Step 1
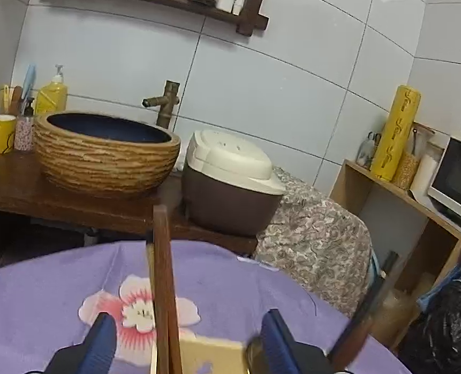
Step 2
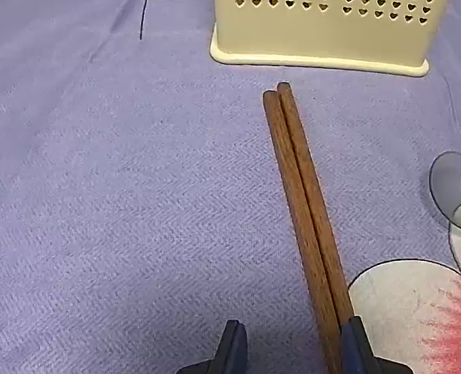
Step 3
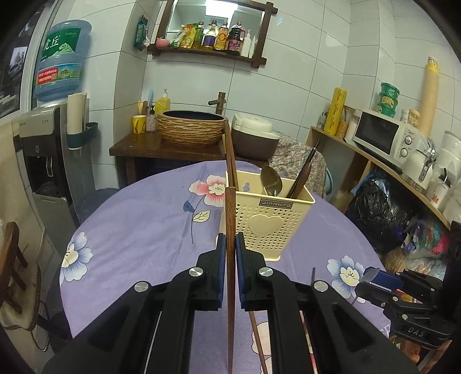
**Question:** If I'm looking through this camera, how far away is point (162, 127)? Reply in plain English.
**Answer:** Around 76.6 centimetres.

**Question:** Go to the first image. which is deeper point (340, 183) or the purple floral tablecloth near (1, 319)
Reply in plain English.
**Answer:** Point (340, 183), by depth.

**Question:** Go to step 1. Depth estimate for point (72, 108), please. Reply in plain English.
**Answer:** Roughly 98.9 centimetres.

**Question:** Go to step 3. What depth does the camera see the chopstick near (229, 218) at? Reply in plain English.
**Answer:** The depth is 11.4 centimetres.

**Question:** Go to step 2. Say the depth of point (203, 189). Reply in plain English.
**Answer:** 17.1 centimetres, roughly.

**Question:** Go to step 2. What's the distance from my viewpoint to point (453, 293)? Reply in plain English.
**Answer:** Roughly 13.5 centimetres.

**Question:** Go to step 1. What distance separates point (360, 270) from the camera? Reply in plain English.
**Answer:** Somewhere near 89.9 centimetres.

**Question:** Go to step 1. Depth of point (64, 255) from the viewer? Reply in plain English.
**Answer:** Close to 45.4 centimetres.

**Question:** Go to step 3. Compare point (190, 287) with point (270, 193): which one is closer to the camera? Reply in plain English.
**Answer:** Point (190, 287) is closest.

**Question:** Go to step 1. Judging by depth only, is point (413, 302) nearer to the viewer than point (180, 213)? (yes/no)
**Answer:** No.

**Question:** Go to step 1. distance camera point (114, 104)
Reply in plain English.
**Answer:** 102.5 centimetres from the camera.

